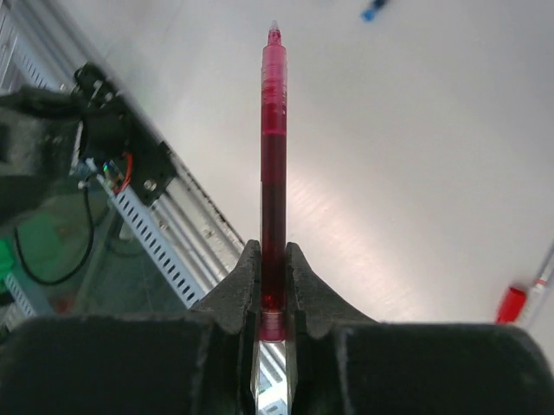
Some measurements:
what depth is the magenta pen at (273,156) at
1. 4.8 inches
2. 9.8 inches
1
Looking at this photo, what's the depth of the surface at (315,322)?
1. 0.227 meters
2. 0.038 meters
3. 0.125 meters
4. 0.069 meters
4
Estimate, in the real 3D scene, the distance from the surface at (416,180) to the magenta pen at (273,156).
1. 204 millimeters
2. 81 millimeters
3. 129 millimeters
1
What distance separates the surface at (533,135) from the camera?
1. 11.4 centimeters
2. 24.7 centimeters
2
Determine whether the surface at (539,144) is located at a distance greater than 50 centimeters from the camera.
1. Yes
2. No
2
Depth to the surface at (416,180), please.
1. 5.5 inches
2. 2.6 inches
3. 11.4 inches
3
